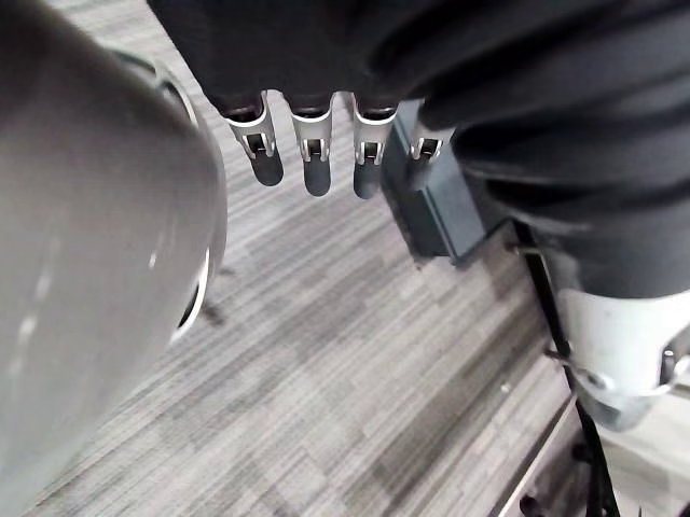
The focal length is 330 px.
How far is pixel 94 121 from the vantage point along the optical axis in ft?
0.348

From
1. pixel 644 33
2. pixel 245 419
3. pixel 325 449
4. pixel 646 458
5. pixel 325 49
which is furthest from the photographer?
pixel 646 458

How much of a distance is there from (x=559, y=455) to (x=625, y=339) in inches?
53.45

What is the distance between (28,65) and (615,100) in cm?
13.6

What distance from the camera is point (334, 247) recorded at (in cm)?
73.2

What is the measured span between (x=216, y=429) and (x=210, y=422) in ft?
0.054

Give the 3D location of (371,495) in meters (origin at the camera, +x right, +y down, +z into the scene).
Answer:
(0.039, 0.531, 0.767)

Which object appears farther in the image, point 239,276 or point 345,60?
point 239,276

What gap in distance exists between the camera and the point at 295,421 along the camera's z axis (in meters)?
0.682

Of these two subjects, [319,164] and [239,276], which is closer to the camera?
[319,164]

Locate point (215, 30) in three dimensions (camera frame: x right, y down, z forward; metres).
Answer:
(-0.028, -0.047, 0.065)

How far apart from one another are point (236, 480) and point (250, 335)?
0.274 meters

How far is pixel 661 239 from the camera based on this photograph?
0.211 feet

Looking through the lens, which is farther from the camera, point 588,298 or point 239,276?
point 239,276

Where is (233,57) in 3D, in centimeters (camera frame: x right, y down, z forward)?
(-2.6, -4.6, 7.2)

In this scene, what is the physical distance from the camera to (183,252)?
168 mm

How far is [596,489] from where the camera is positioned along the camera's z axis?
1116 millimetres

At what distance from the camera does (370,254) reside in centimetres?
77.2

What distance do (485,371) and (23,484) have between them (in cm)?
98.2

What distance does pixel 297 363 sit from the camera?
68.6 cm

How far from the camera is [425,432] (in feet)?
2.763

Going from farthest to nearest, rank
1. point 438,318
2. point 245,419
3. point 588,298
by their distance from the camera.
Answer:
point 438,318, point 245,419, point 588,298

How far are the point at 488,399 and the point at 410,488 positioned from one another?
0.330m
